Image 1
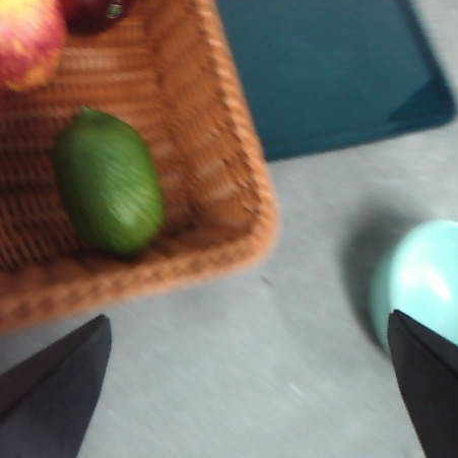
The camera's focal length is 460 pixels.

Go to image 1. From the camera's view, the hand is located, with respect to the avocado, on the right.
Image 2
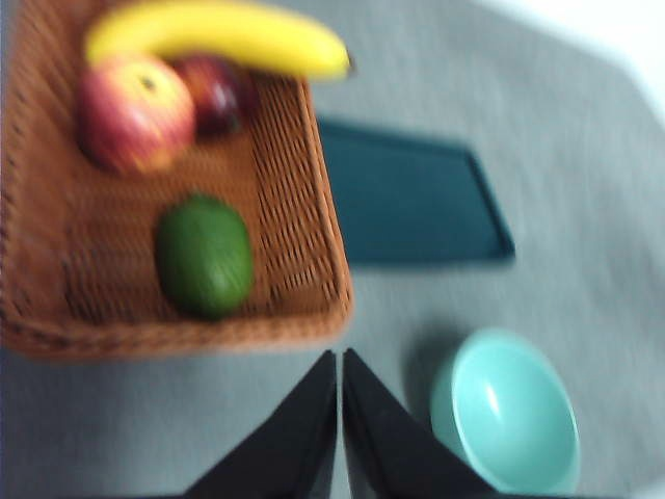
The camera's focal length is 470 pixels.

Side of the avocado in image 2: left.
